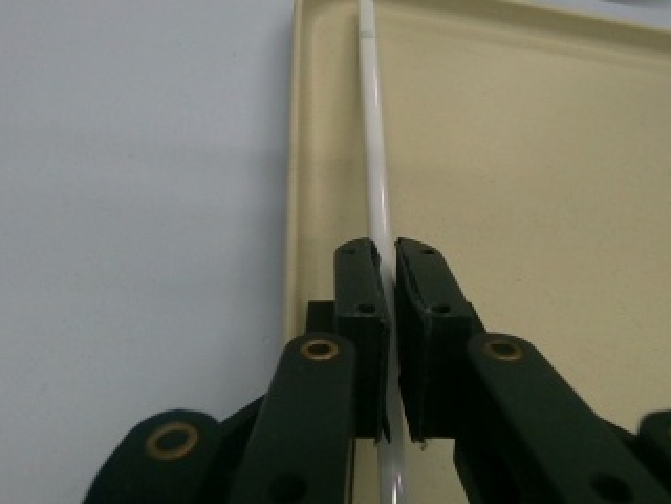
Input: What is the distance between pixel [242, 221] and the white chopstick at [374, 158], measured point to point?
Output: 4.6 cm
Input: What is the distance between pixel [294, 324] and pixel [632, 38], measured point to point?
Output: 22.8 cm
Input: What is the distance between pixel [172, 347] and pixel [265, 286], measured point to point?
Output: 2.9 cm
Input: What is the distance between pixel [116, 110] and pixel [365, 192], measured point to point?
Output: 8.6 cm
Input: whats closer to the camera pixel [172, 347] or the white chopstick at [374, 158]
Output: pixel [172, 347]
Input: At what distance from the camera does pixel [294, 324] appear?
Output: 11.7 cm
